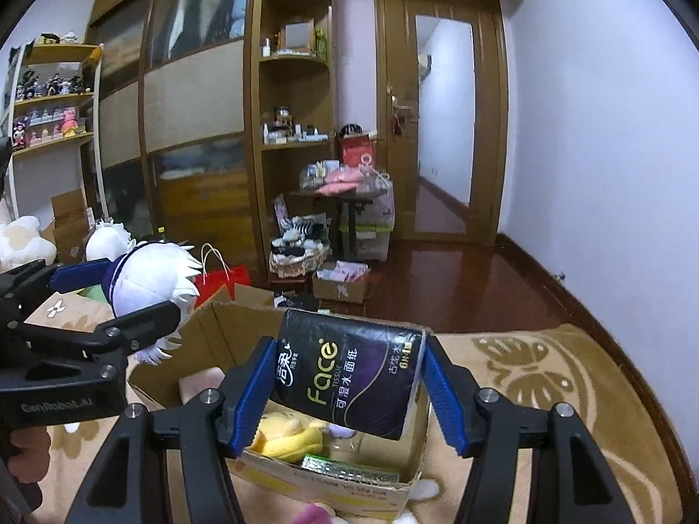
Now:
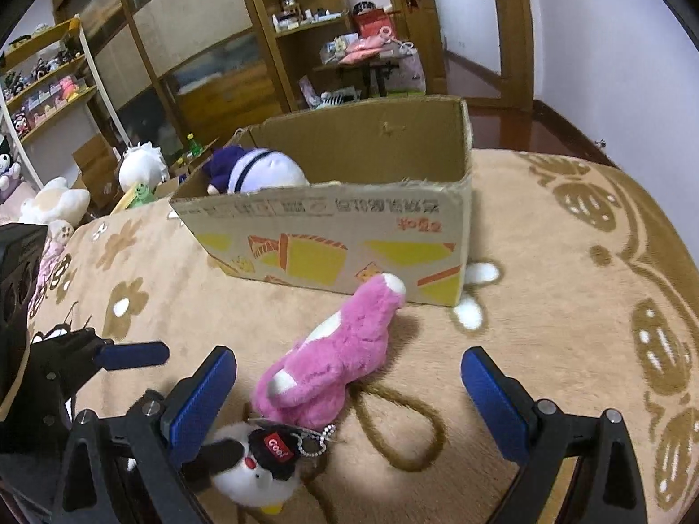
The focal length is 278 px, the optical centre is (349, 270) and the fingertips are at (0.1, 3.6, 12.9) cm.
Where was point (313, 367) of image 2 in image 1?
out of view
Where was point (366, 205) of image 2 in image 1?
[322, 481]
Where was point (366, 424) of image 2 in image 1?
out of view
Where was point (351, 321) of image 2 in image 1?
out of view
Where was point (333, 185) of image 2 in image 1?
[292, 468]
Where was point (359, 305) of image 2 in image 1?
out of view
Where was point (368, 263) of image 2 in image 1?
[319, 496]
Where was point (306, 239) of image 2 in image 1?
[262, 472]
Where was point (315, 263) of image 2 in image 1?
[269, 481]
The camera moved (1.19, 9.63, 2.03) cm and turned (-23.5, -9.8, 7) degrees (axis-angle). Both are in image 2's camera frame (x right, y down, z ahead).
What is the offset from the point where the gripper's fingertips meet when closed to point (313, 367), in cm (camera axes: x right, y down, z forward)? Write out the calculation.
Same point in image 1: out of view, so can't triangulate
Depth: about 13.5 cm
Right of the camera: about -1.8 cm
Down from the camera: about 5.0 cm
Offset = (right, down, depth) - fingertips = (-1.8, 5.0, 13.5) - (0.1, 3.6, 12.9) = (-1.9, 1.4, 0.6) cm
Is that point where the fingertips would close? maybe
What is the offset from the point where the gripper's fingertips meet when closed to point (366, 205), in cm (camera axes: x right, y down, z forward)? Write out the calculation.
Same point in image 1: (322, 481)
Lens distortion: too large to triangulate
Depth: about 14.4 cm
Right of the camera = (x - centre x) * depth / focal length = (366 - 349) * 14.4 / 278 = 0.9 cm
Down from the camera = (y - centre y) * depth / focal length = (205 - 270) * 14.4 / 278 = -3.4 cm
Offset = (right, down, depth) - fingertips = (0.9, -3.4, 14.4) - (0.1, 3.6, 12.9) = (0.8, -7.0, 1.5) cm
Is that point where the fingertips would close? no
